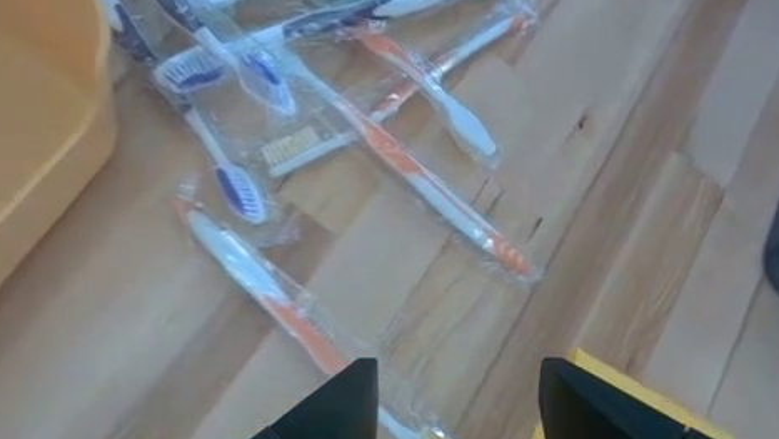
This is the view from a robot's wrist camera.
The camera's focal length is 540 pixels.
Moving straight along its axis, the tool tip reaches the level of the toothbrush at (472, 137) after 211 millimetres.
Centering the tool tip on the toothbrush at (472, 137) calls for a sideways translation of 19 millimetres right.
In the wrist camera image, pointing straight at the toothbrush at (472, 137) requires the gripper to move up.
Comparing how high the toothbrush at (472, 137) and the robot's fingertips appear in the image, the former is higher.
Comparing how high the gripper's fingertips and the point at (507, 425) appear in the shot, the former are higher.
